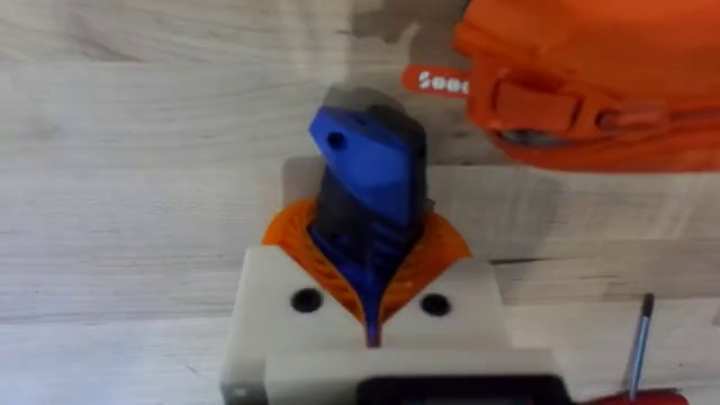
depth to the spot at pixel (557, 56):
11 cm
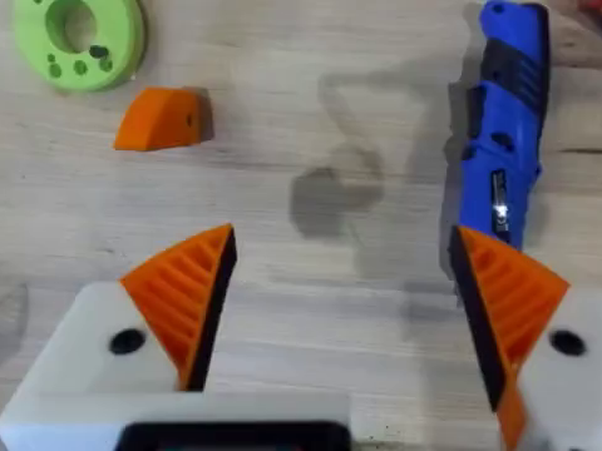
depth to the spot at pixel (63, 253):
40 cm
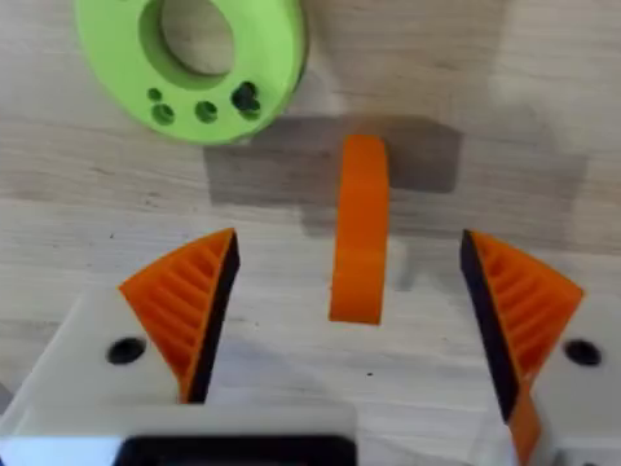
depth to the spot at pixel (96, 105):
23 cm
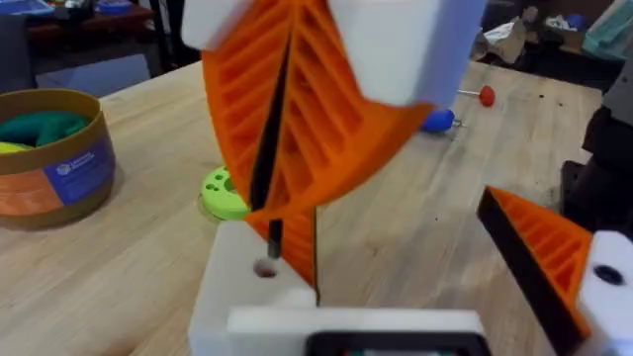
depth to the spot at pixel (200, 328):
11 cm
